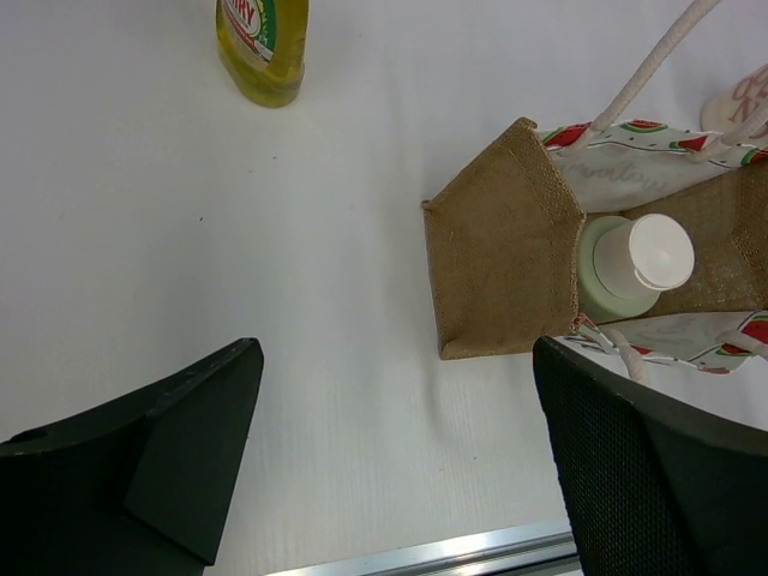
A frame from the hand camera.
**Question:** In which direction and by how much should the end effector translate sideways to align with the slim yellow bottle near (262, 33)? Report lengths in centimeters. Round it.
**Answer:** It comes to 9 centimeters to the left.

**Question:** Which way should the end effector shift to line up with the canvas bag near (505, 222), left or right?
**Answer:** Right, I think.

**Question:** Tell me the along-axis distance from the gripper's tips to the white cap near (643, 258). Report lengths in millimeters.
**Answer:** About 111 millimeters, forward only.

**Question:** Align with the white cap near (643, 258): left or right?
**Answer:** For the white cap near (643, 258), it's right.

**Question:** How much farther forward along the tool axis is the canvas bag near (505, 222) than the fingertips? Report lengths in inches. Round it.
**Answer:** 6 inches more.

